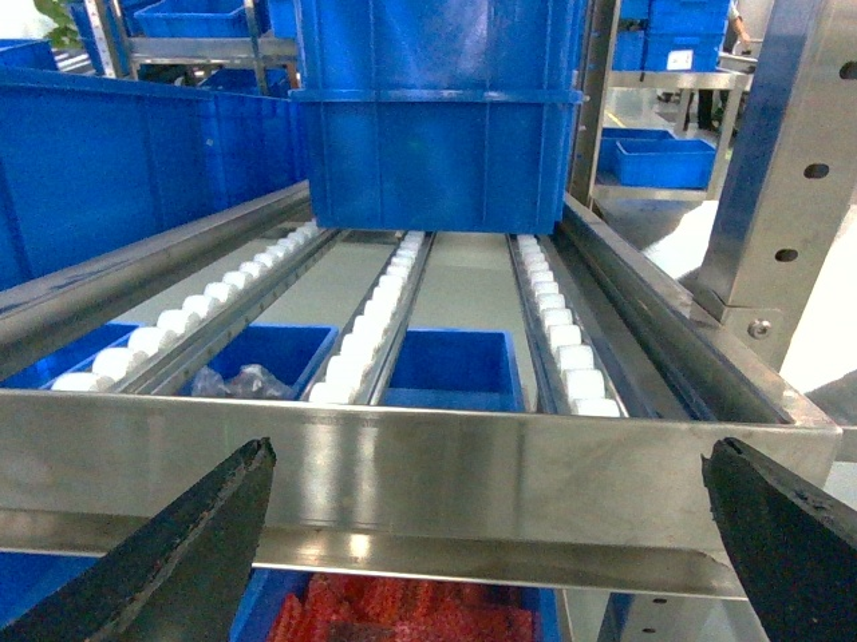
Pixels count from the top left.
tool tip to the roller lanes at <382, 308> along axis: 13 inches
forward distance from the fingertips along the gripper's axis to the steel crossbar at <442, 468>: 4 inches
the roller lanes at <382, 308> horizontal side vs hand: left
fingertip centering move for the steel crossbar at <442, 468>: 0 inches to the left; 4 inches down
